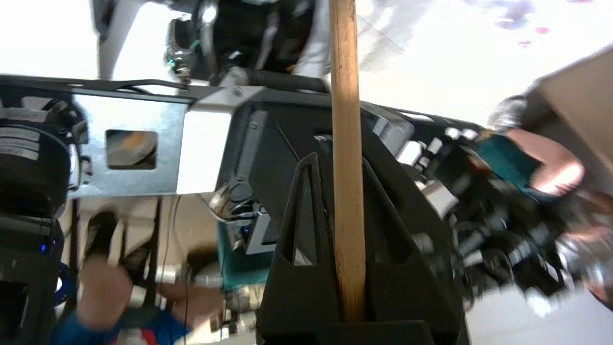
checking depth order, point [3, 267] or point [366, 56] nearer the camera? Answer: point [3, 267]
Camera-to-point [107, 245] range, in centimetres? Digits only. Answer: 139.2
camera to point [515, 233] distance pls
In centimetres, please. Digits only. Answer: 52.0
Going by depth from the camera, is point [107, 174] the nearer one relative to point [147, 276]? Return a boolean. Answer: true
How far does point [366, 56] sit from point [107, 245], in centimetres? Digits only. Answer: 133.9
